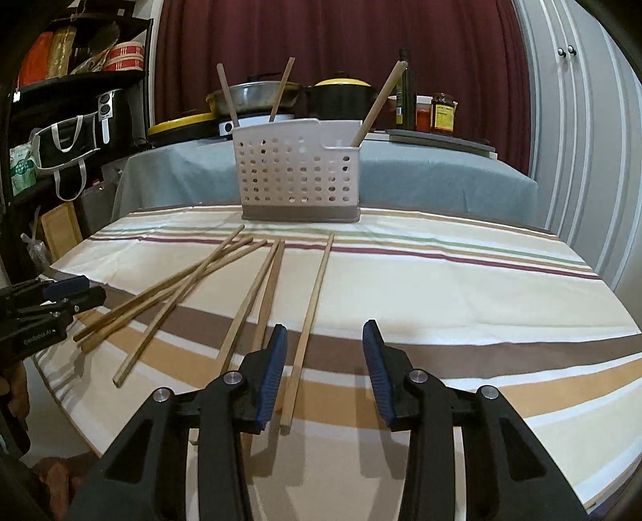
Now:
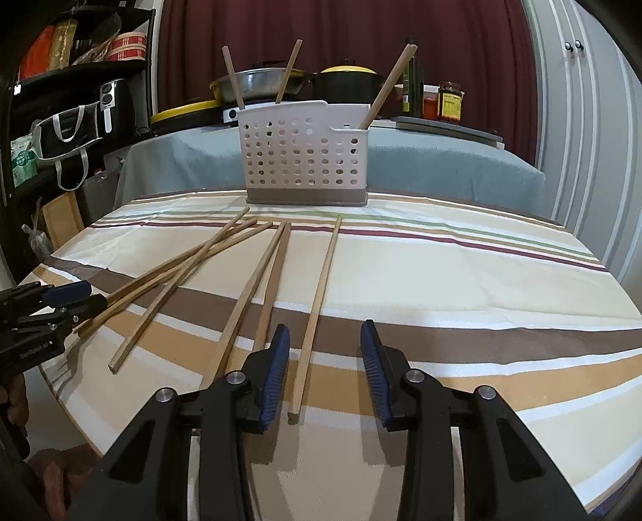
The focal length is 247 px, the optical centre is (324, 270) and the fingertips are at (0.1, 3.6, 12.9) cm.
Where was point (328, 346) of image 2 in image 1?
[319, 364]
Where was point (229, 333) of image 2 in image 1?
[227, 349]
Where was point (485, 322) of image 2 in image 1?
[468, 338]
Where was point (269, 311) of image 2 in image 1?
[263, 331]
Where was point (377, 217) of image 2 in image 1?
[369, 234]
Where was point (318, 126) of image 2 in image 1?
[311, 144]
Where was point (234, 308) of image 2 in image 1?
[230, 326]
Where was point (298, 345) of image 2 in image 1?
[290, 362]
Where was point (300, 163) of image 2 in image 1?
[294, 181]
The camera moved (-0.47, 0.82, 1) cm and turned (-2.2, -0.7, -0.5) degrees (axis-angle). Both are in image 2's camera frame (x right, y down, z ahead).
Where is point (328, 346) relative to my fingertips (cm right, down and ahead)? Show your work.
Same point in image 1: (319, 364)
Lens distortion: small
Corrected for the turn = (319, 364) rotated by (2.2, 0.7, 0.5) degrees = (321, 353)
Disparity in x = 321 - 328 = -7 px, too small to triangulate
Estimated depth ≈ 13.7 cm
Right of the camera ≈ 0.2 cm
Down from the camera ≈ 4.4 cm
Offset = (right, down, depth) - fingertips = (0.2, 4.4, 13.7) - (0.1, 3.6, 12.9) = (0.1, 0.8, 0.8) cm
Between the fingers? maybe
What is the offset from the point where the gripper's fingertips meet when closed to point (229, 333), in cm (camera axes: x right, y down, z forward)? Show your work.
Same point in image 1: (227, 349)
Lens distortion: small
Corrected for the turn = (227, 349) rotated by (2.2, 0.7, 0.5) degrees = (231, 338)
Disparity in y = 338 - 333 = 5 px, too small to triangulate
Estimated depth ≈ 14.0 cm
Right of the camera ≈ -5.8 cm
Down from the camera ≈ 3.9 cm
Offset = (right, down, depth) - fingertips = (-5.8, 3.9, 14.0) - (0.1, 3.6, 12.9) = (-5.9, 0.3, 1.1) cm
Between the fingers? no
